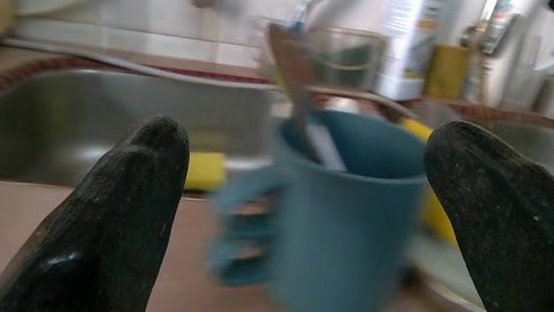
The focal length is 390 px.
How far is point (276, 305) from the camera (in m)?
0.202
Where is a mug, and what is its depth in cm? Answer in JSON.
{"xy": [330, 239], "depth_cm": 17.2}
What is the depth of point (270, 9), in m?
0.636
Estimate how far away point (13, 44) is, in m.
0.558
